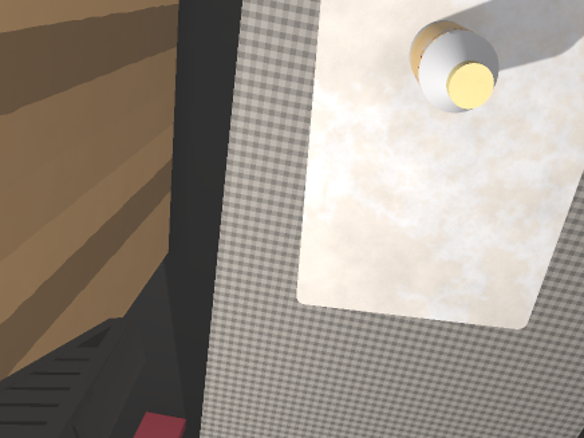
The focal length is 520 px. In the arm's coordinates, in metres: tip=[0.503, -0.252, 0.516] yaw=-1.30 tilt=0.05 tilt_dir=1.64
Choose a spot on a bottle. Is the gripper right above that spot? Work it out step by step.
Bottle: pixel (453, 66)
Going straight down, the gripper lands at: (365, 56)
Error right in the image: about 0.061 m
Error up in the image: about 0.012 m
Image right, in the arm's axes = (cos(yaw), sin(yaw)) = (cos(-1.30), sin(-1.30)) = (0.267, -0.964)
Image up, in the arm's axes = (-sin(yaw), cos(yaw)) = (0.964, 0.267)
Move = error right * image right + error up * image up = 0.061 * (0.267, -0.964) + 0.012 * (0.964, 0.267) = (0.028, -0.056) m
New position = tip + move = (0.503, -0.252) + (0.028, -0.056) = (0.531, -0.308) m
Distance to move = sqrt(0.028^2 + (-0.056)^2) = 0.063 m
Lined up (within 0.02 m)? 0.063 >= 0.02, so no
